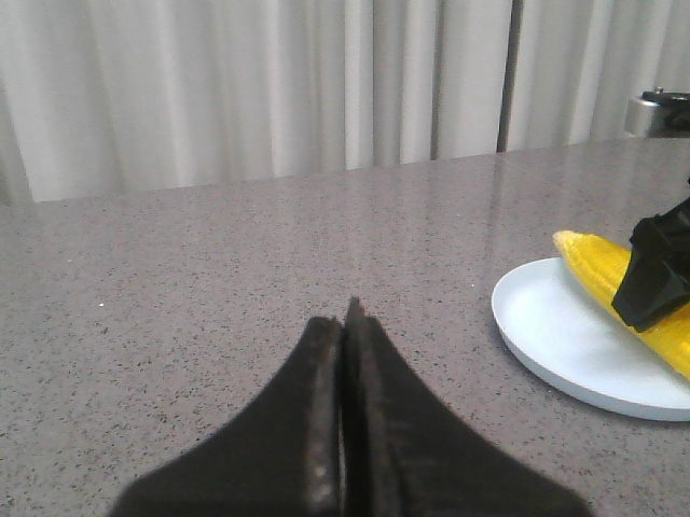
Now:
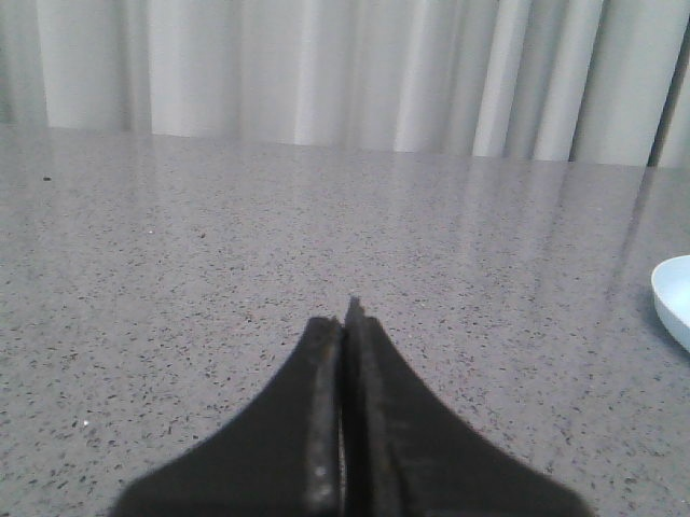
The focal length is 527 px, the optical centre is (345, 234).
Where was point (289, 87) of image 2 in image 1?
[161, 134]
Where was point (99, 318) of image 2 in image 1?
[25, 453]
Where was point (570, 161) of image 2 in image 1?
[435, 157]
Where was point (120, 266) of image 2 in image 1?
[30, 387]
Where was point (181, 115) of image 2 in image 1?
[55, 180]
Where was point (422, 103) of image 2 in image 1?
[293, 129]
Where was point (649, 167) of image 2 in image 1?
[499, 153]
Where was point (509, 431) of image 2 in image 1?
hidden
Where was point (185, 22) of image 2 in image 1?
[40, 89]
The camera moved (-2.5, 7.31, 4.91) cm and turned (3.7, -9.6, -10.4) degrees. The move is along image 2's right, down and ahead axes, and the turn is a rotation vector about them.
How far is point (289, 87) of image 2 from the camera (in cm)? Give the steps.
In image 1: (161, 134)
Lens distortion: small
Corrected for the turn = (161, 134) rotated by (-3.7, 9.6, 10.4) degrees = (273, 150)
Parallax in y = 150 − 87 = 63 px
Pixels from centre = 150 − 234 = -84 px
Depth = (focal length × move down − pixels from centre × move ahead) ÷ parallax = (527 × 7.31 − (-84) × 4.91) ÷ 63 = (3852.37 − (-412.44)) ÷ 63 = 4264.81 ÷ 63 = 67.7 cm
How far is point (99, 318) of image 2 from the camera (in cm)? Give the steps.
In image 1: (25, 453)
Lens distortion: small
Corrected for the turn = (25, 453) rotated by (-3.7, 9.6, 10.4) degrees = (95, 422)
Parallax in y = 422 − 318 = 104 px
Pixels from centre = 422 − 234 = 188 px
Depth = (focal length × move down − pixels from centre × move ahead) ÷ parallax = (527 × 7.31 − 188 × 4.91) ÷ 104 = (3852.37 − 923.08) ÷ 104 = 2929.29 ÷ 104 = 28.2 cm
